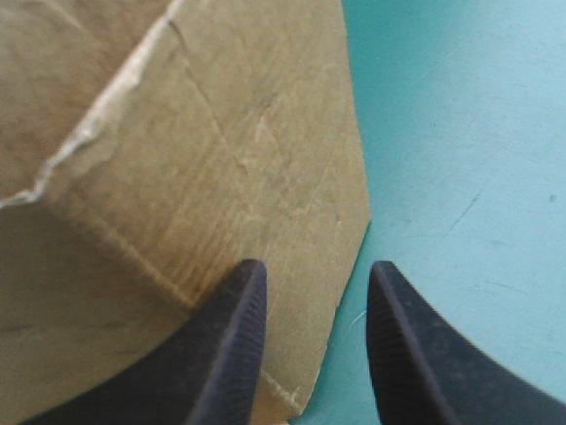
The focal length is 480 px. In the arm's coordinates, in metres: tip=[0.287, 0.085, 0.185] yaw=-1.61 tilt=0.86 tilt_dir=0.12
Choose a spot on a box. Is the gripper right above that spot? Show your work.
Box: pixel (196, 152)
Spot straight below the gripper: (355, 355)
Offset right in the picture: about -0.017 m
Offset up in the picture: about 0.016 m
Picture right, in the arm's axes = (cos(yaw), sin(yaw)) = (cos(-1.61), sin(-1.61)) = (-0.039, -0.999)
Picture up, in the arm's axes = (-sin(yaw), cos(yaw)) = (0.999, -0.039)
Move = offset right * picture right + offset up * picture up = -0.017 * (-0.039, -0.999) + 0.016 * (0.999, -0.039) = (0.017, 0.016) m
New position = tip + move = (0.287, 0.085) + (0.017, 0.016) = (0.304, 0.101) m
Distance to move = sqrt(0.017^2 + 0.016^2) = 0.023 m
Lined up (within 0.02 m)? 0.023 >= 0.02, so no
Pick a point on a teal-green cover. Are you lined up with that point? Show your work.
Teal-green cover: pixel (487, 103)
Spot straight below the gripper: (355, 355)
Offset right in the picture: about 0.080 m
Offset up in the picture: about 0.139 m
Picture right, in the arm's axes = (cos(yaw), sin(yaw)) = (cos(-1.61), sin(-1.61)) = (-0.039, -0.999)
Picture up, in the arm's axes = (-sin(yaw), cos(yaw)) = (0.999, -0.039)
Move = offset right * picture right + offset up * picture up = 0.080 * (-0.039, -0.999) + 0.139 * (0.999, -0.039) = (0.136, -0.085) m
New position = tip + move = (0.287, 0.085) + (0.136, -0.085) = (0.423, 0.000) m
Distance to move = sqrt(0.136^2 + (-0.085)^2) = 0.160 m
Lined up (within 0.02 m)? 0.160 >= 0.02, so no
